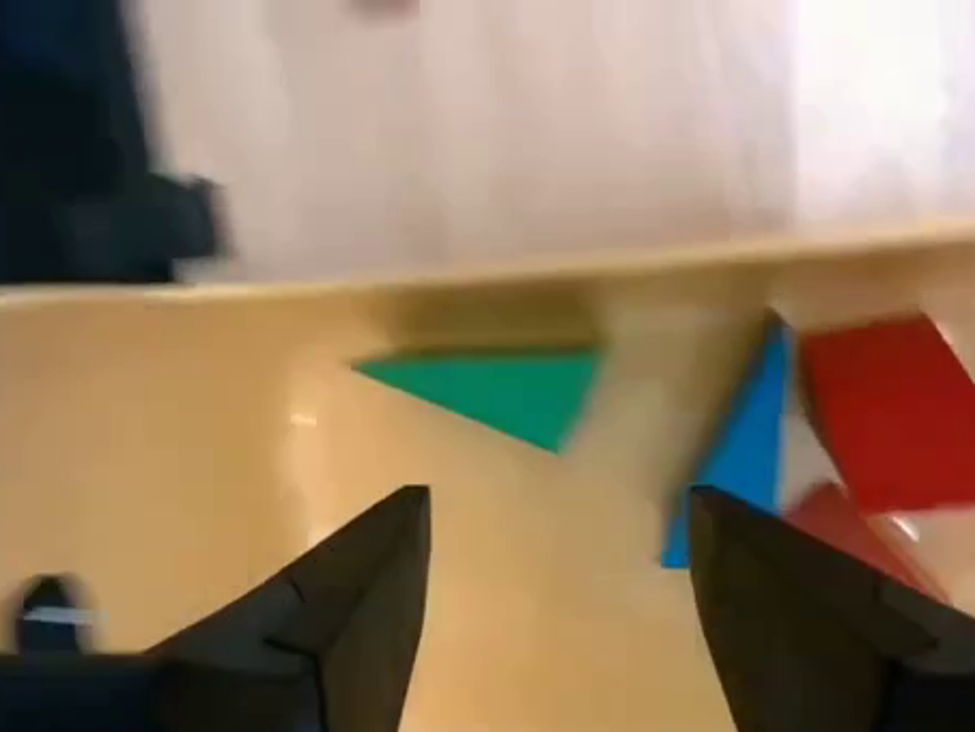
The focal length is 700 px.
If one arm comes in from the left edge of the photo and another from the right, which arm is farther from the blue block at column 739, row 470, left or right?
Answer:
left
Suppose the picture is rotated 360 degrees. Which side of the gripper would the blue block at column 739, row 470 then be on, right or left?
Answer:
right
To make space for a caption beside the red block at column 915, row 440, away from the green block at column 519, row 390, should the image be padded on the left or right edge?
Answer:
right
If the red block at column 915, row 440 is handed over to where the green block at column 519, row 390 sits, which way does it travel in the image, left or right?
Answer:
left
